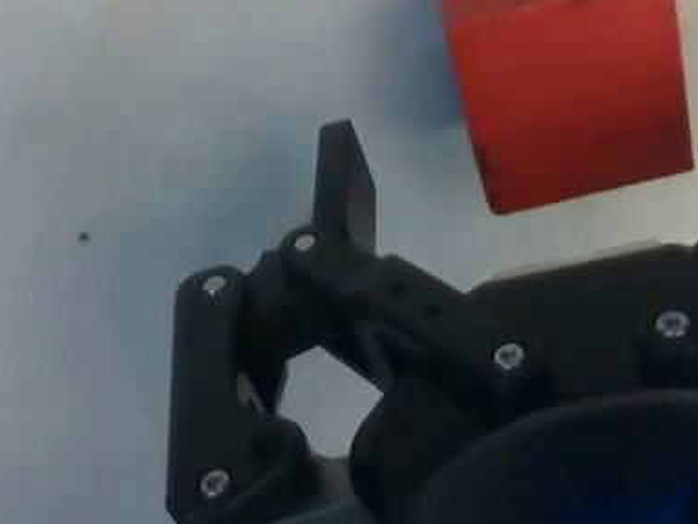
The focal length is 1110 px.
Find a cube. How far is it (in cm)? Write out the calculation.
Location: (556, 4)
Opposite edges: (456, 82), (677, 30)
Apparent size = √((677 - 456)² + (82 - 30)²) = 227 px
Actual size ≈ 4.7 cm
Depth = focal length × actual size / apparent size = 1110 × 4.7 / 227 = 23.0 cm
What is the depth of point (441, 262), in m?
0.324
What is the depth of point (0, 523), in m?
0.369
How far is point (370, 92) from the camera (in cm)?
29.3
